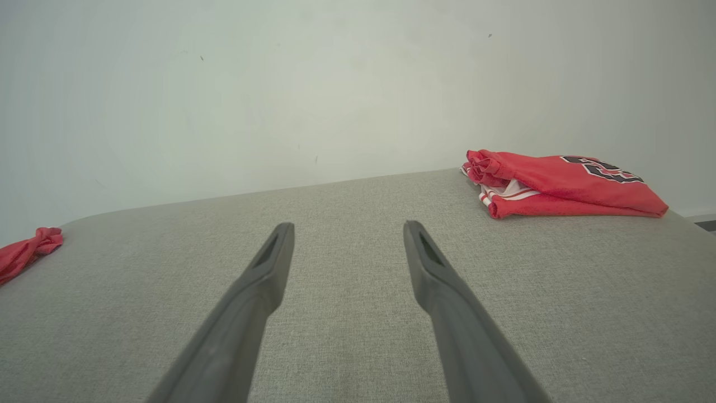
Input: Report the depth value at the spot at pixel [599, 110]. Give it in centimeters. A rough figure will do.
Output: 56
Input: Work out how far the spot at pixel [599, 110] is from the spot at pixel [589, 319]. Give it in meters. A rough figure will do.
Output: 0.57
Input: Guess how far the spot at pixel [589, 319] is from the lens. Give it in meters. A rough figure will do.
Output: 0.20
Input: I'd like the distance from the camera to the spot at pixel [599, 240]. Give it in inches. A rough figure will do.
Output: 11
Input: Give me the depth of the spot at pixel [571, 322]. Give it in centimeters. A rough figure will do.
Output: 20
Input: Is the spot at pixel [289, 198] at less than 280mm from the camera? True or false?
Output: False.
